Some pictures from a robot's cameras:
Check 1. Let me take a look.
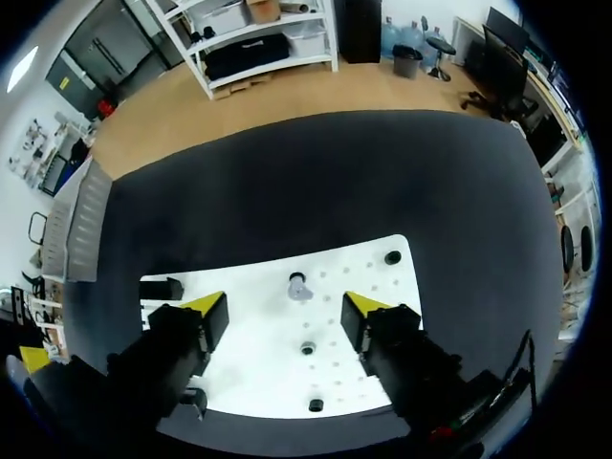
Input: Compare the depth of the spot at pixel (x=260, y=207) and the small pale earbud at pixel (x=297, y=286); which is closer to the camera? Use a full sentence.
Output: Of the spot at pixel (x=260, y=207) and the small pale earbud at pixel (x=297, y=286), the lower depth value goes to the small pale earbud at pixel (x=297, y=286).
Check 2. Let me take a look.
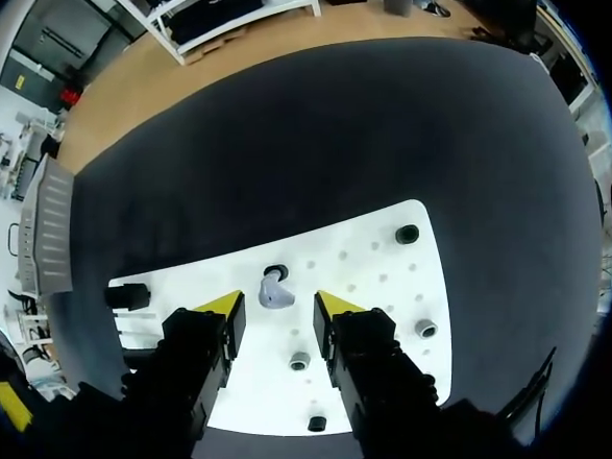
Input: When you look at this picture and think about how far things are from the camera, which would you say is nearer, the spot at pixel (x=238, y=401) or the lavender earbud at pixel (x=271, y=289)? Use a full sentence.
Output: Of the two, the spot at pixel (x=238, y=401) and the lavender earbud at pixel (x=271, y=289), the one nearest the camera is the lavender earbud at pixel (x=271, y=289).
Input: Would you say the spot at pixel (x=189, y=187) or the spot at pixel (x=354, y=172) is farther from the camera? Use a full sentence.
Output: Measured from the camera, the farther of the spot at pixel (x=189, y=187) and the spot at pixel (x=354, y=172) is the spot at pixel (x=189, y=187).
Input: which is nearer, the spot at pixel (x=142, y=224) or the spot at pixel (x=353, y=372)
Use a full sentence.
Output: In the comparison between the spot at pixel (x=142, y=224) and the spot at pixel (x=353, y=372), the closer to the camera is the spot at pixel (x=353, y=372).
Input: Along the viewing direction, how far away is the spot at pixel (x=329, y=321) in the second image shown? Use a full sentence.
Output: The distance between the camera and the spot at pixel (x=329, y=321) in the second image shown comes out to 8.7 centimetres.
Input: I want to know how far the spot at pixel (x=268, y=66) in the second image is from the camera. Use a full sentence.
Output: The spot at pixel (x=268, y=66) in the second image sits 16.5 centimetres from the camera.
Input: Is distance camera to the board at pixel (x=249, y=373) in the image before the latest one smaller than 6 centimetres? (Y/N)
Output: N
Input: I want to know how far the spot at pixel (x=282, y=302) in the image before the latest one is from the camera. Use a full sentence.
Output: Measured from the camera, the spot at pixel (x=282, y=302) in the image before the latest one is 16.2 centimetres away.
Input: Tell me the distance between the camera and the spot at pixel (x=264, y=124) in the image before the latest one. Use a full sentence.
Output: In camera coordinates, the spot at pixel (x=264, y=124) in the image before the latest one has a depth of 125.4 centimetres.
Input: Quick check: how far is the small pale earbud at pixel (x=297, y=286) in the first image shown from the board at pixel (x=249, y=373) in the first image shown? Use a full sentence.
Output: The board at pixel (x=249, y=373) in the first image shown lies at a distance from the small pale earbud at pixel (x=297, y=286) in the first image shown of about 10.3 centimetres.
